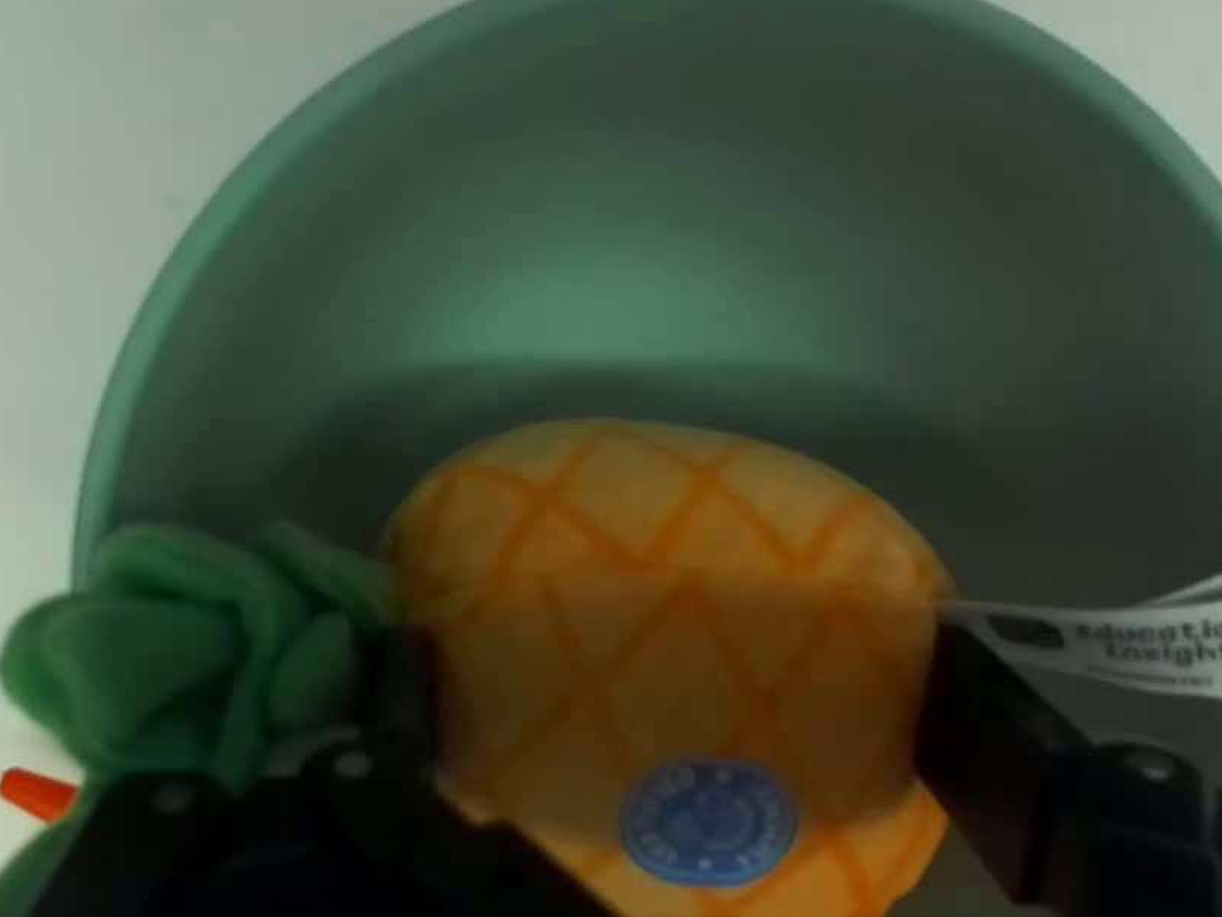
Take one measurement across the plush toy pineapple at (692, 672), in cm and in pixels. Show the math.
Actual size ≈ 6.5 cm
Edge pixels: (446, 668), (923, 677)
Apparent size = sqrt((923 - 446)^2 + (677 - 668)^2) = 477 px
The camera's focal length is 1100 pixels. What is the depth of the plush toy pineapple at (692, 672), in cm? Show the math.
Distance from the camera = focal length * actual size / apparent size = 1100 * 6.5 / 477 = 15.0 cm
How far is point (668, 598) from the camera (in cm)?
14.6
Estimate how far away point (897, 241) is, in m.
0.185
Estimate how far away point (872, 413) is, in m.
0.203
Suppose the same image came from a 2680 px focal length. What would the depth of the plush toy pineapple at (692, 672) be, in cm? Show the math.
Distance from the camera = focal length * actual size / apparent size = 2680 * 6.5 / 477 = 36.5 cm
